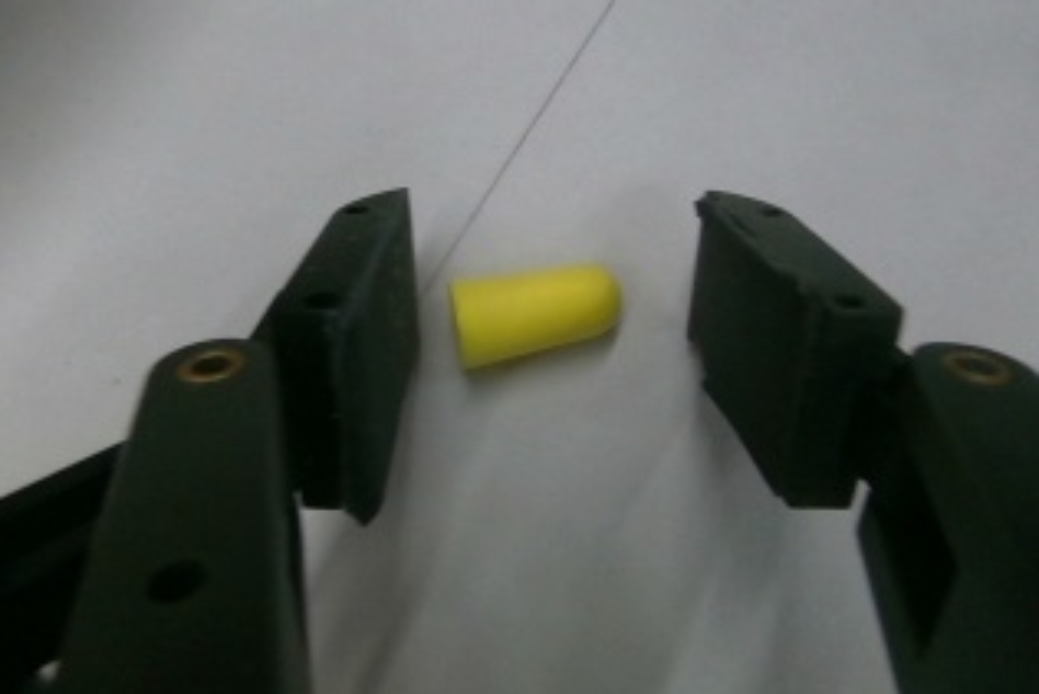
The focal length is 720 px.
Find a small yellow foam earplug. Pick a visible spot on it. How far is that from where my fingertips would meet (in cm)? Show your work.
Where the fingertips would meet: at (538, 282), depth: about 10.8 cm
Small yellow foam earplug: at (534, 310), depth: about 9.8 cm
Ahead = object depth - fingertip depth = 9.8 - 10.8 = -1.0 cm
Right of the fingertips: about -0.1 cm
Down from the fingertips: about 0.4 cm
Distance = sqrt(ahead^2 + right^2 + down^2) = sqrt((-1.0)^2 + (-0.1)^2 + 0.4^2) = 1.1 cm
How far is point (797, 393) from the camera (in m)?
0.071
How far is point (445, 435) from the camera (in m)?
0.103
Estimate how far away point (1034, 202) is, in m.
0.118
